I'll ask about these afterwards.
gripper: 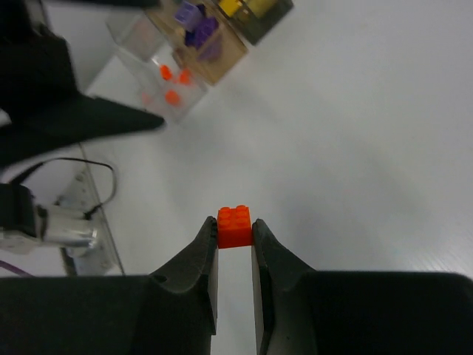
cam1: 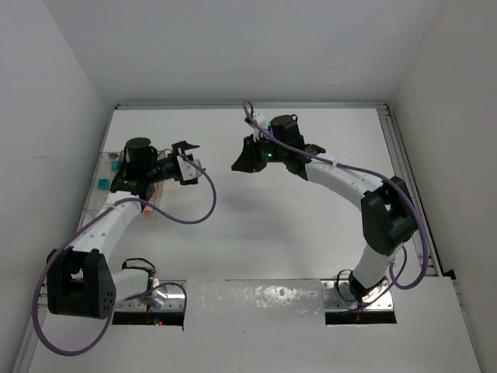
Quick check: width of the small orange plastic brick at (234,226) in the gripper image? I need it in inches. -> The small orange plastic brick at (234,226) in the gripper image: about 0.6 inches.
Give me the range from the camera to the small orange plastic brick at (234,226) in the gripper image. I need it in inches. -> It's about 5.0 inches away.
